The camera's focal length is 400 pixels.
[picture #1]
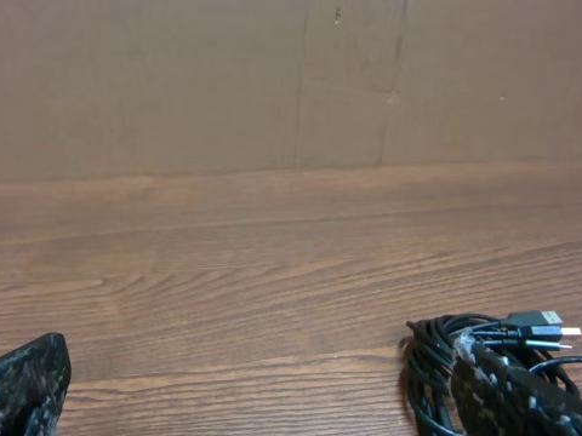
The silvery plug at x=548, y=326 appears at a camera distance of 316mm.
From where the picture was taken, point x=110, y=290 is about 368mm away.
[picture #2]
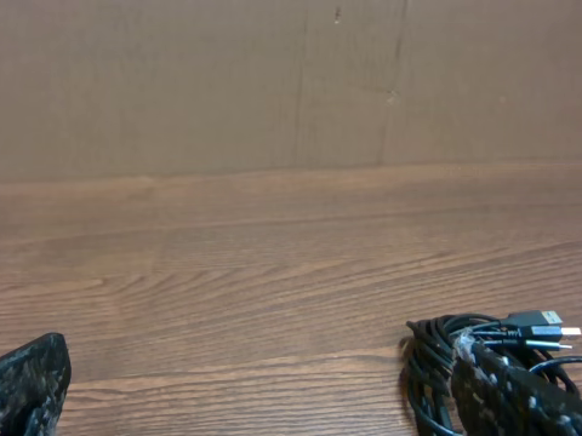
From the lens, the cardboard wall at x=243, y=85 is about 570mm away.
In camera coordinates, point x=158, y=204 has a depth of 520mm.
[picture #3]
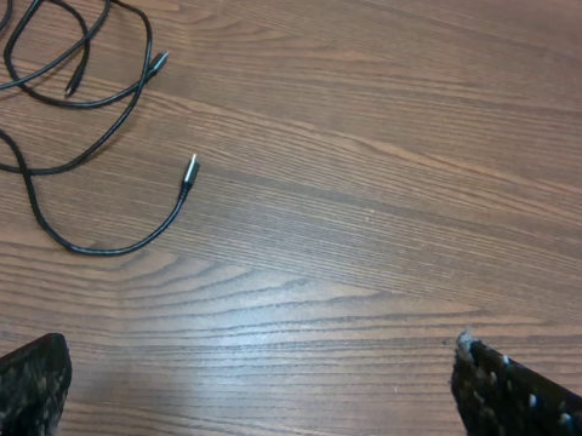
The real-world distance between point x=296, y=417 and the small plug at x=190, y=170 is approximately 228mm.
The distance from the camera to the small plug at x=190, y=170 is 353mm.
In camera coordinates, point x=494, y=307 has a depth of 395mm.
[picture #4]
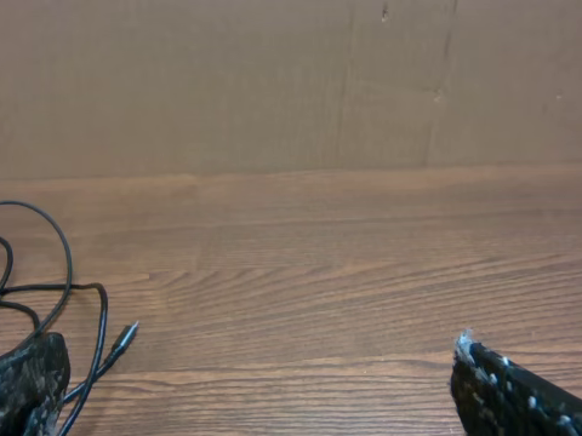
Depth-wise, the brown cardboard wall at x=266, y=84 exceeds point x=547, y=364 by 255mm.
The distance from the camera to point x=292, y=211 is 514mm.
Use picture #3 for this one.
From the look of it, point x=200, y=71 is 408mm from the camera.
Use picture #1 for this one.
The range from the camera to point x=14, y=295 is 353mm.
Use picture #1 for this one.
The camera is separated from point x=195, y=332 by 328mm.
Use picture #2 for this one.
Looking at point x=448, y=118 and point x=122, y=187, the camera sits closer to point x=122, y=187.
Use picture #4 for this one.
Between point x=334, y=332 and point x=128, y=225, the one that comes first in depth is point x=334, y=332.
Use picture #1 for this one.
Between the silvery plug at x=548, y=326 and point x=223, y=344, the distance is 256mm.
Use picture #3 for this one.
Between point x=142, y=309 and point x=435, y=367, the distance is 260mm.
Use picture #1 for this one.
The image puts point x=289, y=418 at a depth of 267mm.
